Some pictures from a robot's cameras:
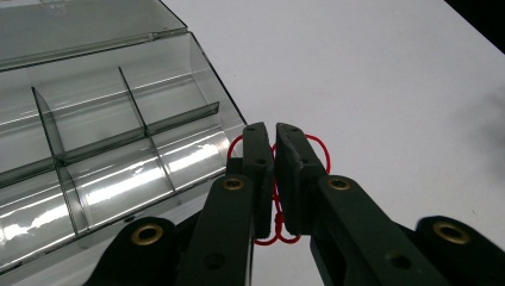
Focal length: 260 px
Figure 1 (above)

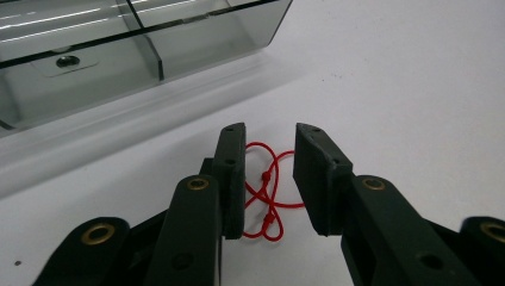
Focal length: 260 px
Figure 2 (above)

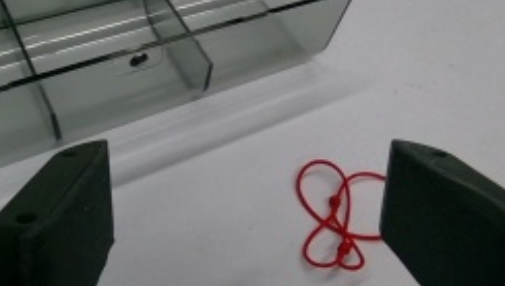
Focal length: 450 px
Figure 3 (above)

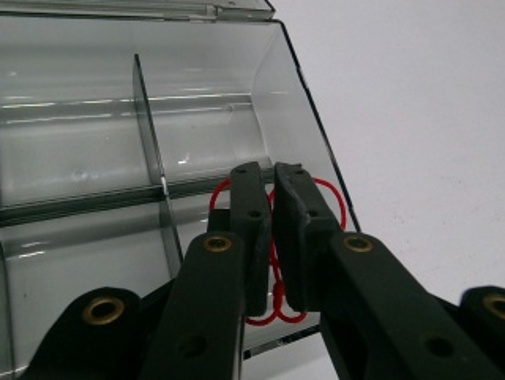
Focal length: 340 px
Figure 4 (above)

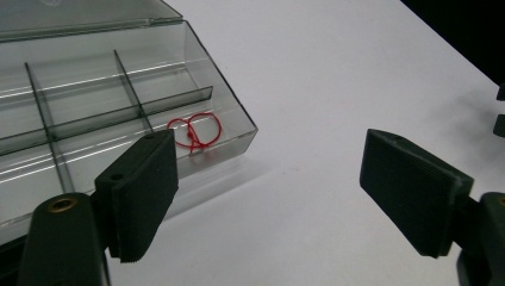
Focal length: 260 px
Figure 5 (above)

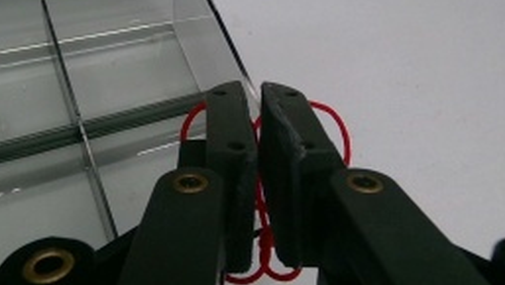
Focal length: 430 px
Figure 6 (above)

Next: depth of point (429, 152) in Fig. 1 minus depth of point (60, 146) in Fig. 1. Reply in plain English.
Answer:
Roughly 8.4 cm farther from the camera.
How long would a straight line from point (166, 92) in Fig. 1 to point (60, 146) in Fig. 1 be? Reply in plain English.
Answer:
Around 9.0 cm, point to point.
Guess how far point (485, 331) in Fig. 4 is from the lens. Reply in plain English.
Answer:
About 5.8 cm.
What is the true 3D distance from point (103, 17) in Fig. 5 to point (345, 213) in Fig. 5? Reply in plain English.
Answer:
Around 28.6 cm.
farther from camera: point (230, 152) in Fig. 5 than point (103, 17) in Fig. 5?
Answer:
No.
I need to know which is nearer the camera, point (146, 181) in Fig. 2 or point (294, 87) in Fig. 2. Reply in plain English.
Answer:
Point (146, 181) in Fig. 2 is closer to the camera.
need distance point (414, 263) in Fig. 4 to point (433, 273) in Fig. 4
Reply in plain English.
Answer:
I'd say 1.2 cm.
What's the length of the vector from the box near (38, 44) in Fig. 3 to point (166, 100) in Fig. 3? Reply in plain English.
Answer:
About 6.3 cm.
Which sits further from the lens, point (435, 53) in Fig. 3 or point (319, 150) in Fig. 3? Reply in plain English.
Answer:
Point (435, 53) in Fig. 3 is further away.
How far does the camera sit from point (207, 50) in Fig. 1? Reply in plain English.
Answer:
The depth is 26.1 cm.
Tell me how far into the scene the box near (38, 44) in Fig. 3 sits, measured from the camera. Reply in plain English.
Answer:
Estimated at 18.3 cm.
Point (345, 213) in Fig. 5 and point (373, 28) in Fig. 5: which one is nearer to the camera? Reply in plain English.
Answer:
Looks like point (345, 213) in Fig. 5.
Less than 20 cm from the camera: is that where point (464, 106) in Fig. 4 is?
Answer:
No.
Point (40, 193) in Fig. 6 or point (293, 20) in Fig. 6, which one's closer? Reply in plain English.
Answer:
Looks like point (40, 193) in Fig. 6.
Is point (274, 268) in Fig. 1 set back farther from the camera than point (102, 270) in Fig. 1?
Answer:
Yes.
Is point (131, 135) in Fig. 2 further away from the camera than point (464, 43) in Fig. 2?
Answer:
No.
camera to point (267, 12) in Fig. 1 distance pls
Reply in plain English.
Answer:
Maybe 30.7 cm.
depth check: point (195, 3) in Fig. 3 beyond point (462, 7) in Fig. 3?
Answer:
No.
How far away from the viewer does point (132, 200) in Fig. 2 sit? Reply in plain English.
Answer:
The camera is 10.9 cm from point (132, 200) in Fig. 2.
